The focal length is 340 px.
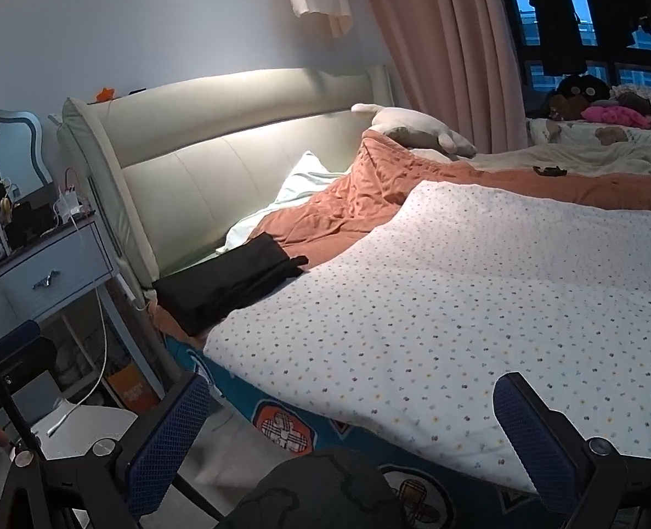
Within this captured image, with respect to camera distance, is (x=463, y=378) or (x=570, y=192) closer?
(x=463, y=378)

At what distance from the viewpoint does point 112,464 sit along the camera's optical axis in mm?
66

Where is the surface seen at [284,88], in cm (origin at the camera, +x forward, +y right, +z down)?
(168.0, -23.3, -97.0)

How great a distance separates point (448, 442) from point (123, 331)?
0.760 metres

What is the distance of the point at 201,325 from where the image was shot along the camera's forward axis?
0.584 metres

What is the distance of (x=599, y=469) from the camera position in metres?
0.051

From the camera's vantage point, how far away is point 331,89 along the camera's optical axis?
6.245 ft

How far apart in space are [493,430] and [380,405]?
0.125 m

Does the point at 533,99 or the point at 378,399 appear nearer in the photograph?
the point at 378,399

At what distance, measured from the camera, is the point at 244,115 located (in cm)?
151.2

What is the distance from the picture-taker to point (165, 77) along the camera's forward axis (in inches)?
50.31

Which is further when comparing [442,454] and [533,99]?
[533,99]

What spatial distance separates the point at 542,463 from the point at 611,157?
1.312m

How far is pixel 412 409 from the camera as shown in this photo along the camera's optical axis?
0.322 metres

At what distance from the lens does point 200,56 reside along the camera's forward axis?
54.14 inches

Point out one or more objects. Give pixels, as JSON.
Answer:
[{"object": "folded black garment", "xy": [230, 285]}, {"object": "white dotted sheet", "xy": [519, 313]}]

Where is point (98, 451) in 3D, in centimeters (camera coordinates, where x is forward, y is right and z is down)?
(6.8, -6.5, 5.1)

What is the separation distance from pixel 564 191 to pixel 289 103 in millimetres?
1444
